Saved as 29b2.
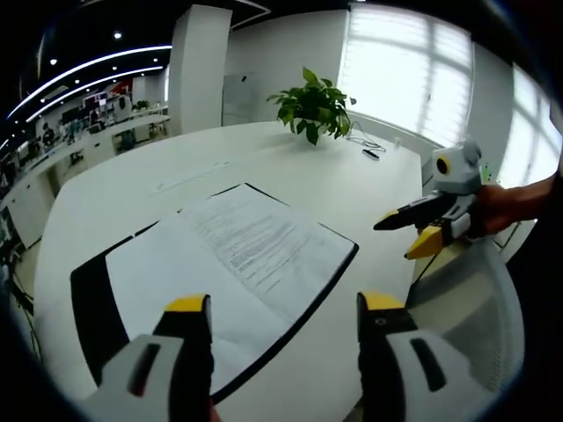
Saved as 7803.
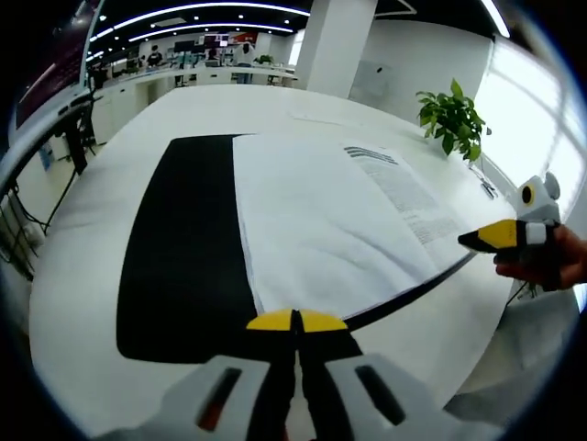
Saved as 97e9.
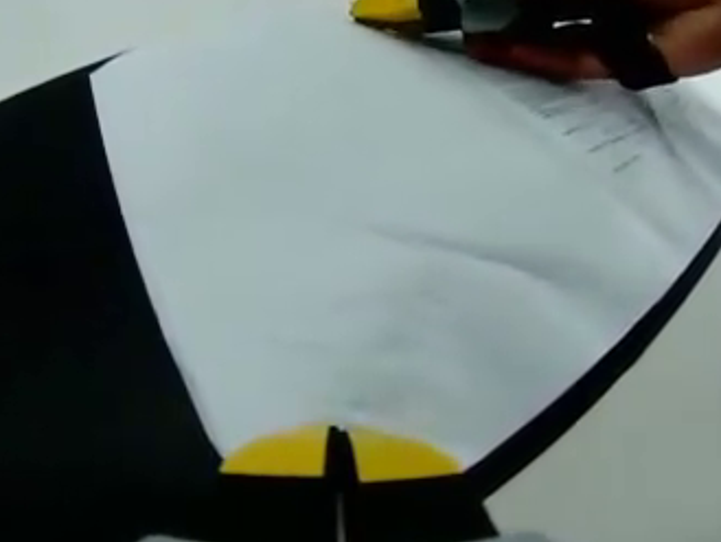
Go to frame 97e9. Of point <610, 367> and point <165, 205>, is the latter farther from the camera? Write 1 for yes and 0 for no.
1
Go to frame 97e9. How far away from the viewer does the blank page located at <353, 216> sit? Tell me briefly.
Estimated at 17 cm.
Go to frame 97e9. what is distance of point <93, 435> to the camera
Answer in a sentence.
That's 12 cm.
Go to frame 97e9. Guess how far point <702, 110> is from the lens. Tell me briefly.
Close to 24 cm.
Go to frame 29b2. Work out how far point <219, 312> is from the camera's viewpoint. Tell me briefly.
Depth: 19 cm.
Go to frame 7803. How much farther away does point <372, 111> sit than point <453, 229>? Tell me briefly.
67 cm, approximately.
